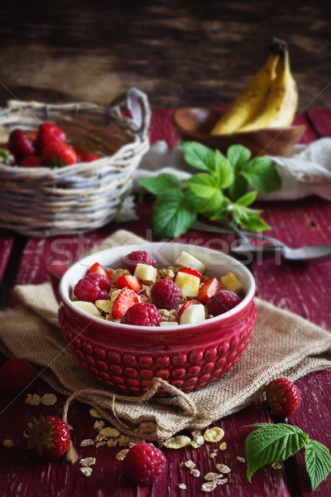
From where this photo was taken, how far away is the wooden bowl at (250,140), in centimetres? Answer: I'd estimate 89.9 cm.
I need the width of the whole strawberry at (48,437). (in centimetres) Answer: My estimate is 2.7 cm.
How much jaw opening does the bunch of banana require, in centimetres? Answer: That'd be about 6.6 cm.
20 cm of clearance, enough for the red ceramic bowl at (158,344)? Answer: Yes
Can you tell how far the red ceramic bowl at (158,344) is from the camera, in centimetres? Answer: Maybe 54.3 cm.
